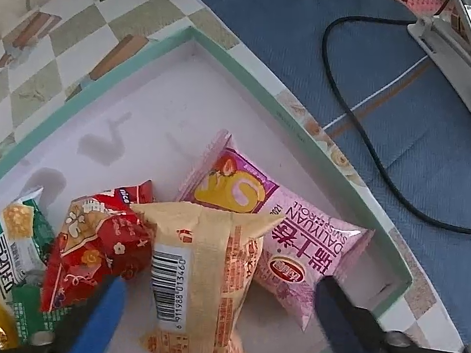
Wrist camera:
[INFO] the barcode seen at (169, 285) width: 15 mm.
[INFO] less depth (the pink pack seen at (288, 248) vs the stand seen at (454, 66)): The pink pack.
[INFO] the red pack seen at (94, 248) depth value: 152 mm.
